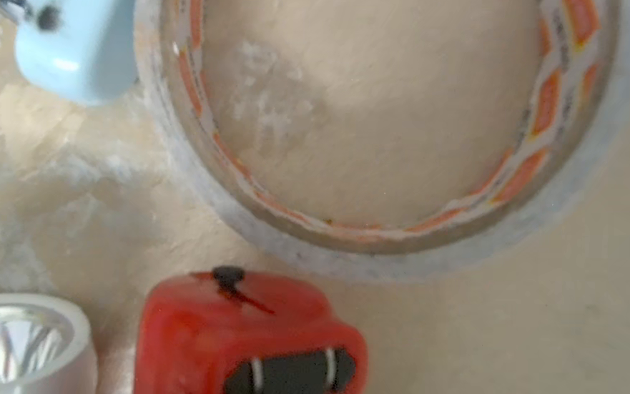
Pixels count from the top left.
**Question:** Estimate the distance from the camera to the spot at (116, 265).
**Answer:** 0.118 m.

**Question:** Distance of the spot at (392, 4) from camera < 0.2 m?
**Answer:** Yes.

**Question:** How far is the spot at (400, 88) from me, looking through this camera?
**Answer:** 0.115 m.

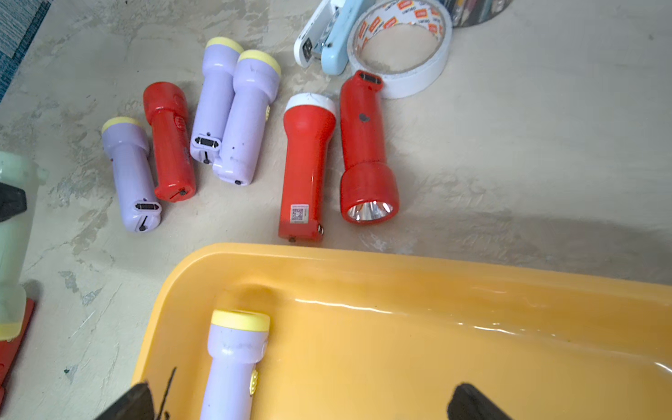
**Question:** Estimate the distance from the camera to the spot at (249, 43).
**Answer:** 0.376 m.

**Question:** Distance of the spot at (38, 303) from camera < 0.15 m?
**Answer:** No.

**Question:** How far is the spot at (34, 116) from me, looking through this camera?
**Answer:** 0.434 m.

